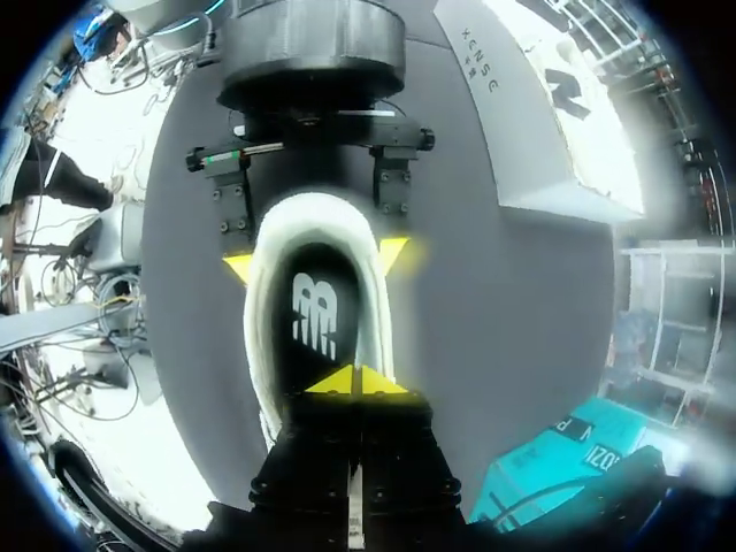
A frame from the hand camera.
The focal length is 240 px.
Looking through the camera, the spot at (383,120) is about 4.3 inches away.
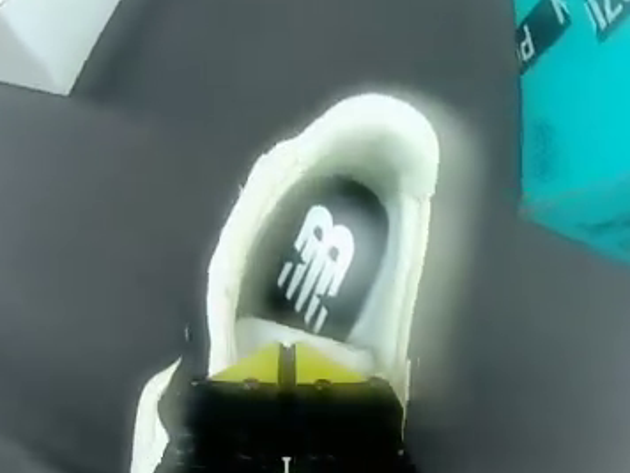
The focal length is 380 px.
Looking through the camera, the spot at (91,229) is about 7.8 inches away.
